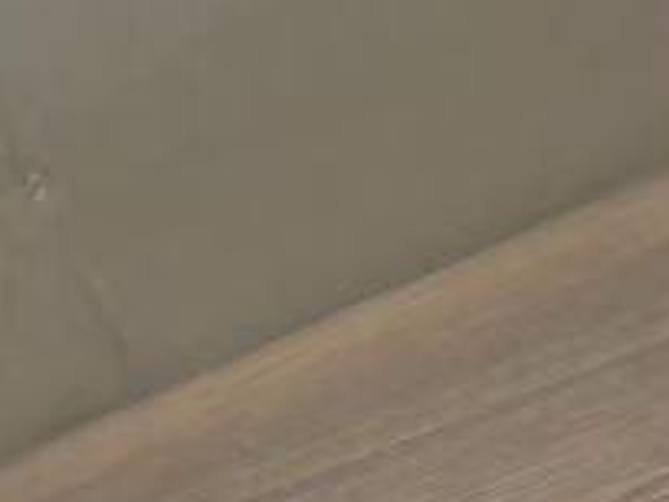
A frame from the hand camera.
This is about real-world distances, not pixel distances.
Point (11, 441) lies at a distance from point (214, 421) of about 15.7 centimeters.
From point (372, 464) to point (90, 493) it is 17.3 centimeters.
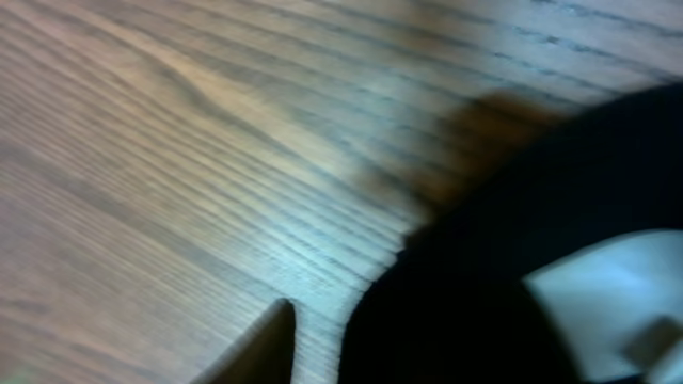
Point (361, 205) lies at a distance from point (178, 281) of about 9.7 centimeters.
From point (151, 304) to point (332, 224) it is 10.9 centimeters.
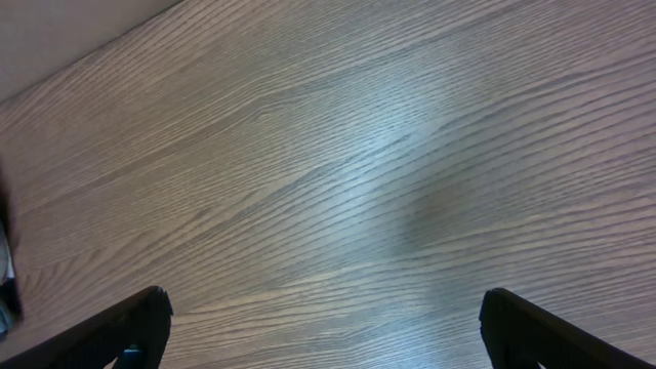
Point (517, 172) lies at a distance from point (18, 316) of about 73.2 centimeters.
From point (264, 186) to point (140, 272) it is 22.3 centimeters.
